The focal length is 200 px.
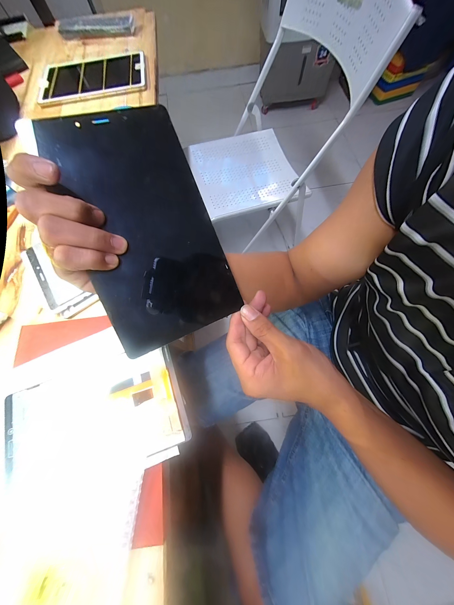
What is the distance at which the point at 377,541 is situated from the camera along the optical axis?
0.309m

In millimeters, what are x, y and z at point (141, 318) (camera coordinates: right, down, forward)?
(-76, 14, 182)

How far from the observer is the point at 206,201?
68.8 cm

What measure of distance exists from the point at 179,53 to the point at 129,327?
1.698 meters

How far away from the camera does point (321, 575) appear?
0.306 meters

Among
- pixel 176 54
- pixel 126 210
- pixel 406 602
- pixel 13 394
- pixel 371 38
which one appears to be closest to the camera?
pixel 126 210

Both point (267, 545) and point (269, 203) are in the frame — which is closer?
point (267, 545)

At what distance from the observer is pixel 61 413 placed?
0.802ft

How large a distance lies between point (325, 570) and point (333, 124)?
187.6 cm

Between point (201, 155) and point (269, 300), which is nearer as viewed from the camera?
point (269, 300)

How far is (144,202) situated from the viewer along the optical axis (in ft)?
0.603

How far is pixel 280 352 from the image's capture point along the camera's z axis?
0.181 m

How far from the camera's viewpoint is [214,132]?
1.346m

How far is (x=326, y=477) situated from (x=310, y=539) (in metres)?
0.090

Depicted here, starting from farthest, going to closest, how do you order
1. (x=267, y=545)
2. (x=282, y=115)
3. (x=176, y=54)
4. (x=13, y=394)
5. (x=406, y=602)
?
(x=282, y=115), (x=176, y=54), (x=406, y=602), (x=267, y=545), (x=13, y=394)

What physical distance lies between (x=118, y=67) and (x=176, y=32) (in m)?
0.934

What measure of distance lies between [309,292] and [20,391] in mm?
392

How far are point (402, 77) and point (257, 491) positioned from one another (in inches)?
79.75

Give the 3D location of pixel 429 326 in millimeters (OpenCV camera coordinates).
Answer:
(200, 24, 201)

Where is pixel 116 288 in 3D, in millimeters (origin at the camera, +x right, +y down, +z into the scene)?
(-95, -12, 176)

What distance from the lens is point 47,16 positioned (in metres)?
0.542

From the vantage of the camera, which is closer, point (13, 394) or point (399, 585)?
point (13, 394)

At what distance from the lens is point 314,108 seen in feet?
4.283
